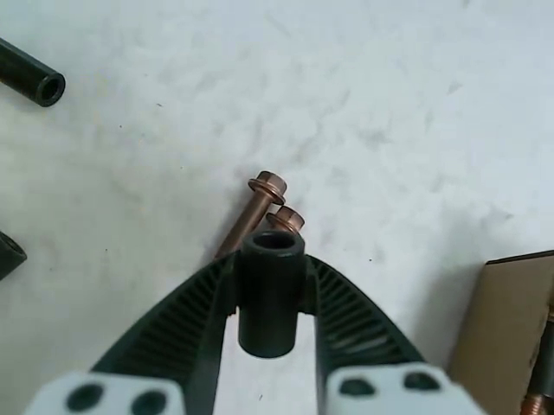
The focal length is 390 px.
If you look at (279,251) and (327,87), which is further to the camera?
(327,87)

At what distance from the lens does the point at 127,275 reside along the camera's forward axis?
0.589 ft

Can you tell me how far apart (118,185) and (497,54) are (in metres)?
0.240

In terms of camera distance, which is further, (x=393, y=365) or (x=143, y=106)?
(x=143, y=106)

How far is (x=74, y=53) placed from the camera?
0.202 metres

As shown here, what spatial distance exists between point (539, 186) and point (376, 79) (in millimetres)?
115

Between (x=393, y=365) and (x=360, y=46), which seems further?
(x=360, y=46)

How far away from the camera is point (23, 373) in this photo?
16.4cm

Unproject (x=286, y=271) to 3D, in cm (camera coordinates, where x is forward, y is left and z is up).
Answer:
(12.2, -0.1, -2.0)

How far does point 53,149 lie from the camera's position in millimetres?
189

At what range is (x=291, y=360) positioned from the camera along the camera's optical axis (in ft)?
0.599

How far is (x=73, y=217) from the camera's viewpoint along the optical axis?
0.183 meters

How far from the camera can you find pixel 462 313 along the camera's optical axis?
20.3 cm

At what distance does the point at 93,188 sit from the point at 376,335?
0.153 metres

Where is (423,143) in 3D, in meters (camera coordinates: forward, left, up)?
(0.223, -0.079, 0.036)

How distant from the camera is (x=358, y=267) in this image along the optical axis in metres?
0.199

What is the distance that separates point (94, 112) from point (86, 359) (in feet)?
0.384
